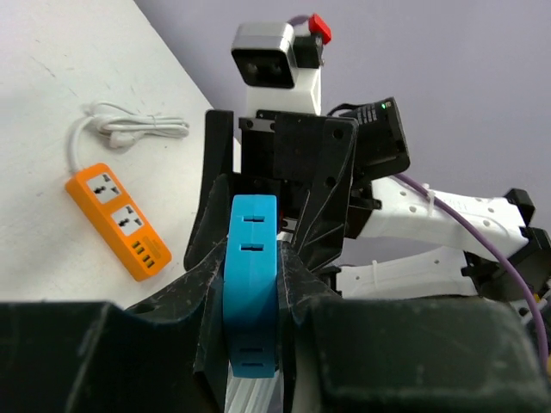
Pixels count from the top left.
### How far off is pixel (144,84) from whoever took this picture?
~0.588 metres.

### Which lies at a shorter distance from the camera: pixel (530,278) or pixel (433,61)?
Pixel (530,278).

### What's the camera depth reading for pixel (188,266)?
~0.222 metres.

### Please report the distance between the lens and pixel (299,286).
~0.091 metres.

### What's the depth of pixel (69,218) in this frame?
~0.408 metres.

### Find the depth of pixel (244,70).
~0.246 metres.

### how far away is pixel (144,84) from pixel (433,61)
~0.518 metres.

